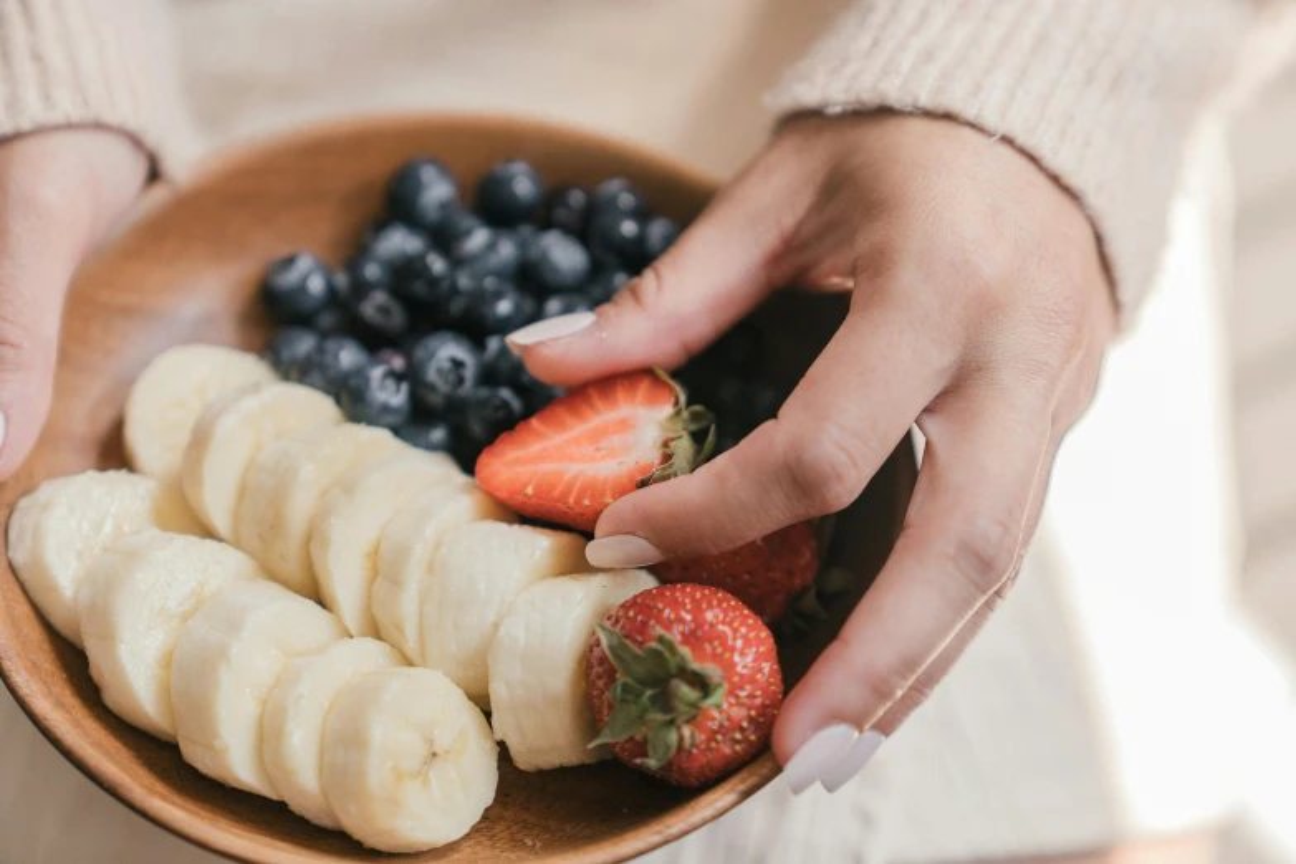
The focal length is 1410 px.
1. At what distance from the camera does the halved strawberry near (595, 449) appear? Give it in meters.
About 0.238 meters.
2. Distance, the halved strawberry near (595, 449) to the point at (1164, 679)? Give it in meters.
About 0.155 meters.
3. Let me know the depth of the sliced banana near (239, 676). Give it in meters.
About 0.216 meters.
